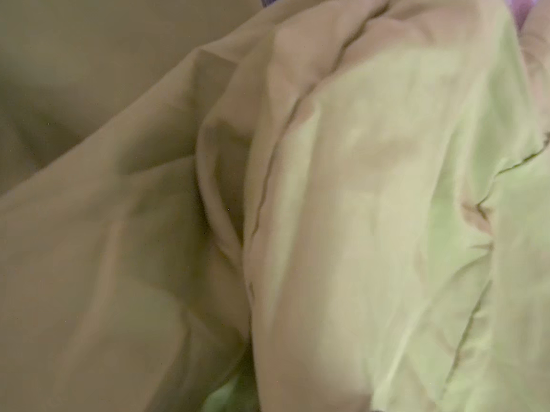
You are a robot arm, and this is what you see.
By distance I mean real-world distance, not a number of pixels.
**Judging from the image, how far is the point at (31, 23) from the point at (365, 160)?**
roughly 12.2 cm

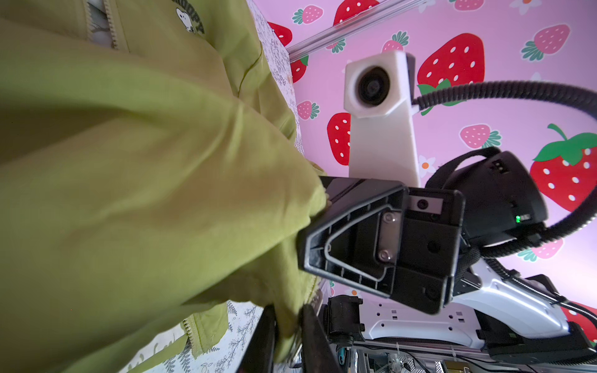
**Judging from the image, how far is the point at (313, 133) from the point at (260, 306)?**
roughly 73.4 cm

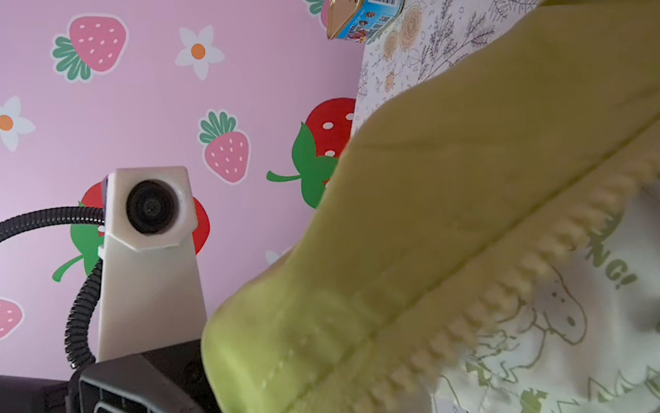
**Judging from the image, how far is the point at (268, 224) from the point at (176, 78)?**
roughly 23.4 cm

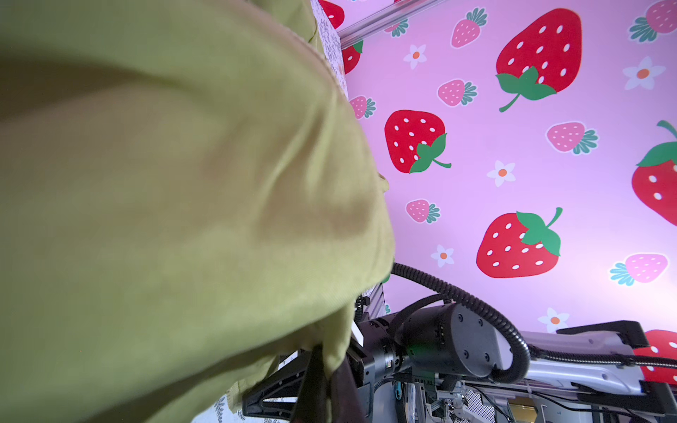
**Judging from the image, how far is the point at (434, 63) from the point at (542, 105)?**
roughly 27.9 cm

